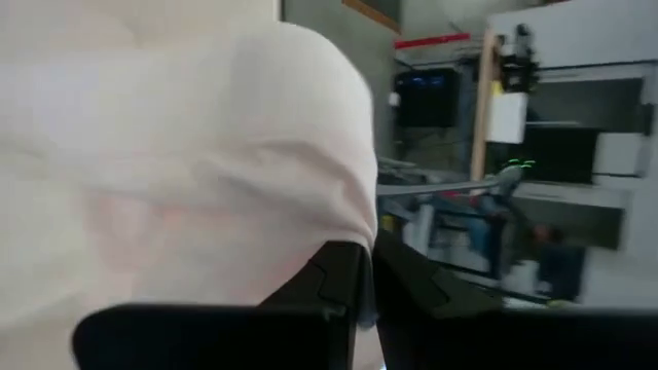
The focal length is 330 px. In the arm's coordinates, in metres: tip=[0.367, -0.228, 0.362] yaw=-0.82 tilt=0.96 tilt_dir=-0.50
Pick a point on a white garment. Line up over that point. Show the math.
White garment: at (344, 222)
Spot straight below the gripper: (53, 183)
Offset right in the image ≈ -0.009 m (measured parallel to the ground, though from here the point appears right of the landing spot)
Offset up in the image ≈ 0.008 m (measured parallel to the ground, though from here the point appears below the landing spot)
Image right, in the arm's axes = (cos(yaw), sin(yaw)) = (cos(-0.82), sin(-0.82)) = (0.682, -0.731)
Image up, in the arm's axes = (-sin(yaw), cos(yaw)) = (0.731, 0.682)
Move = offset right × image right + offset up × image up = -0.009 × (0.682, -0.731) + 0.008 × (0.731, 0.682) = (0.000, 0.012) m
Target = tip + move = (0.367, -0.228) + (0.000, 0.012) = (0.367, -0.216) m
Distance to move = √(0.000² + 0.012²) = 0.012 m
Lined up already (within 0.02 m)? 0.012 < 0.02, so yes
